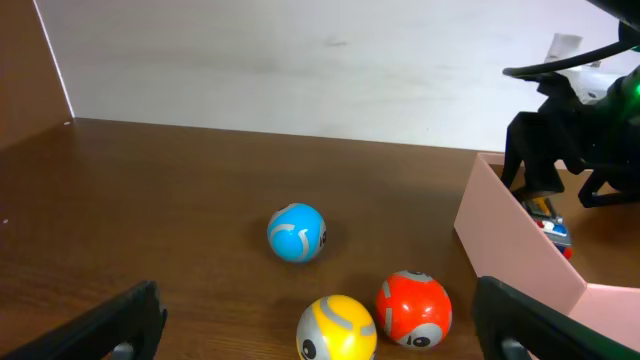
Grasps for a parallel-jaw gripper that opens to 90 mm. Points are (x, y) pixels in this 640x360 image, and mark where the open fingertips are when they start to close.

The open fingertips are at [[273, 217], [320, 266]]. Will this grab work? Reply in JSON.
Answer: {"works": true}

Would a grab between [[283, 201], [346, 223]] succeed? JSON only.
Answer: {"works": false, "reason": "misses"}

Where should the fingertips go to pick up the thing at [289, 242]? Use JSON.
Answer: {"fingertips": [[257, 238], [335, 238]]}

